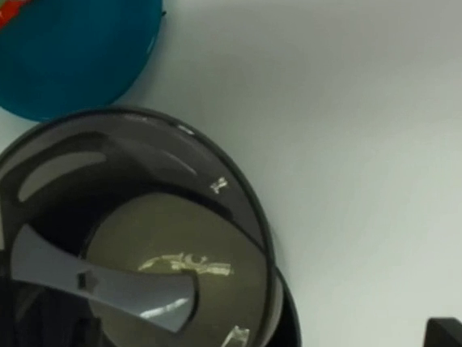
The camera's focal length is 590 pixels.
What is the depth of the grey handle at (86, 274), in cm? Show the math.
Actual size: about 6.4 cm
Edges: (11, 251), (193, 308)
Size in the image = sqrt((193 - 11)^2 + (308 - 251)^2) = 191 px
Distance from the camera = focal length * actual size / size in the image = 590 * 6.4 / 191 = 19.8 cm
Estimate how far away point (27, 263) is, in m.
0.197
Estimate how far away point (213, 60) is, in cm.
25.0
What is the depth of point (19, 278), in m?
0.198
